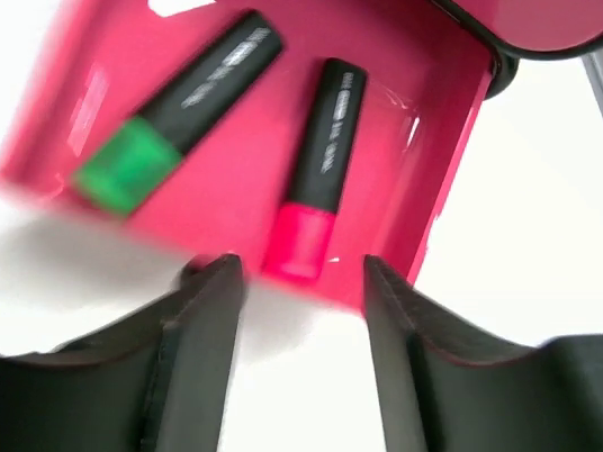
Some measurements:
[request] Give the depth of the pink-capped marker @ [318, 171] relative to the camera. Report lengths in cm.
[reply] 20.5 centimeters
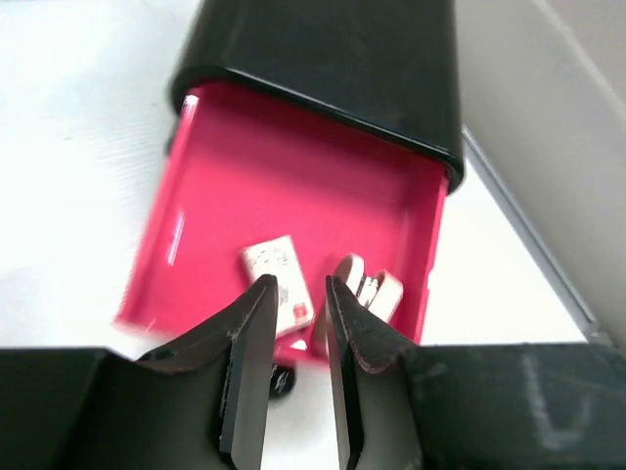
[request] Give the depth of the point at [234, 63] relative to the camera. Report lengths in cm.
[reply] 21.0 centimeters
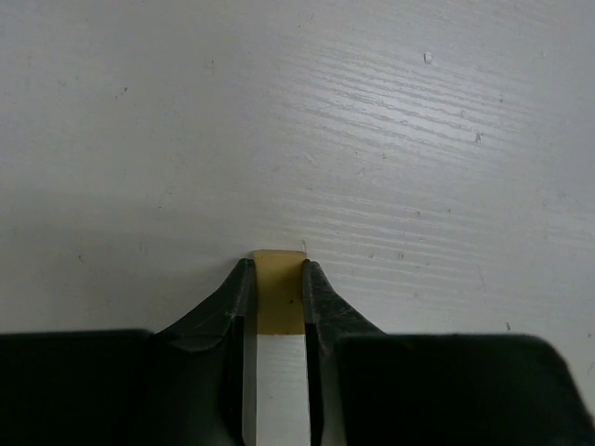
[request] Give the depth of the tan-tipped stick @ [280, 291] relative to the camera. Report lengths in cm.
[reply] 10.6 centimeters
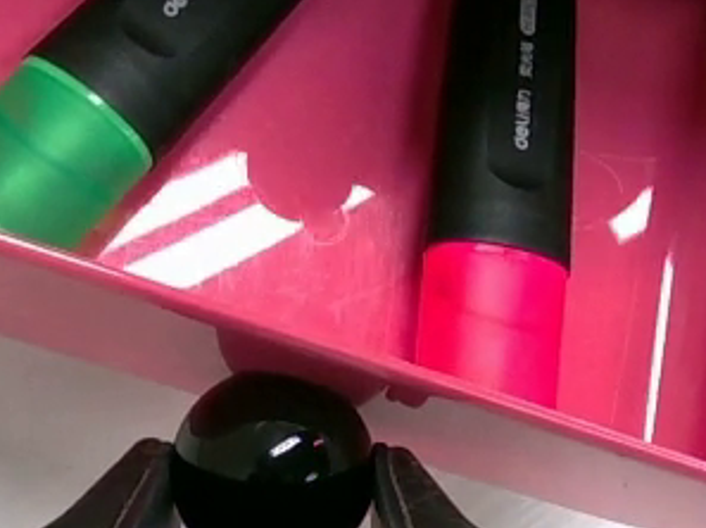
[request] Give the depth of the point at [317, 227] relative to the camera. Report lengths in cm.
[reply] 16.2 centimeters
